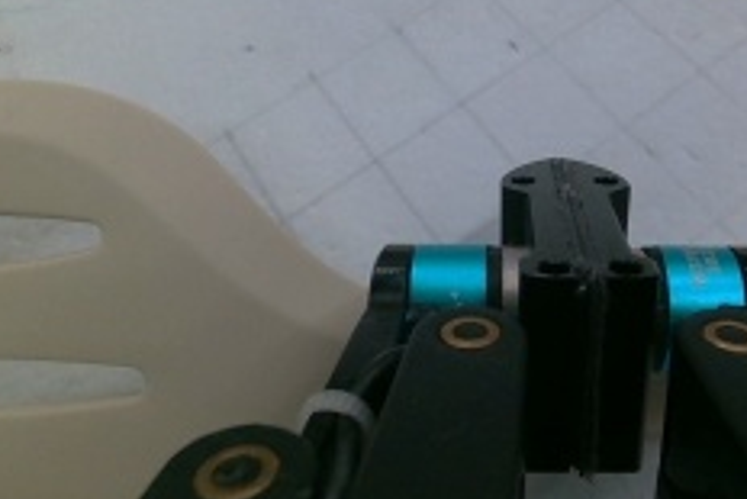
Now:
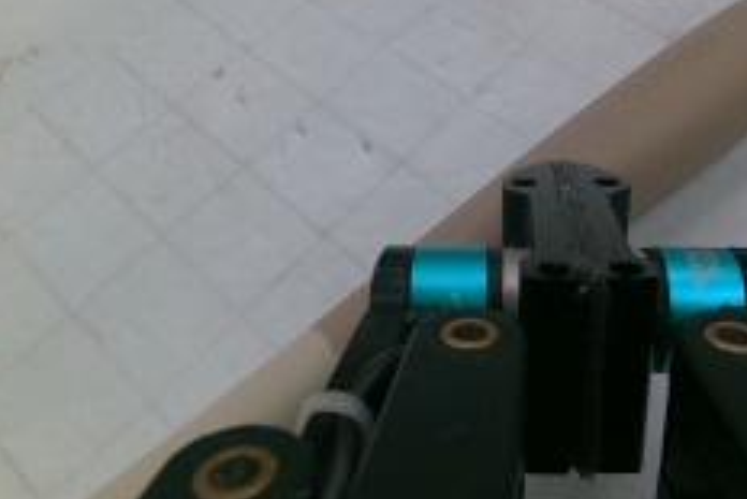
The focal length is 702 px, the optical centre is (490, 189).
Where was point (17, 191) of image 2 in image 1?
[546, 8]
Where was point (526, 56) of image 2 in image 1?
out of view
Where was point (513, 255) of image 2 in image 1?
on the gripper
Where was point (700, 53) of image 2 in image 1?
out of view
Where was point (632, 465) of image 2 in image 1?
on the gripper
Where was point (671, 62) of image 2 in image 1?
out of view
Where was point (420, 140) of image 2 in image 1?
out of view
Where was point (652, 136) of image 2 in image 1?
out of view
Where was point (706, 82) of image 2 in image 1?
out of view
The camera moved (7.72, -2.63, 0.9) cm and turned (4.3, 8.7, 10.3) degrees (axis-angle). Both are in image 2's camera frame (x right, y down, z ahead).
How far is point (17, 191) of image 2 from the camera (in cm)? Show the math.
Match in image 1: (546, 8)
Lens distortion: small
Without the rotation = (546, 8) rotated by (-4.3, -8.7, -10.3) degrees = (412, 65)
Disparity in x = 412 - 17 = 395 px
Pixels from centre = 412 - 490 = -78 px
Depth = (focal length * move right - pixels from centre * move ahead) / disparity = (702 * 7.72 - (-78) * 0.9) / 395 = (5419.44 - (-70.2)) / 395 = 5489.64 / 395 = 13.9 cm
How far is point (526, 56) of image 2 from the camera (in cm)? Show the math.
Match in image 1: out of view, so can't triangulate
Estimated depth ~ 14.8 cm
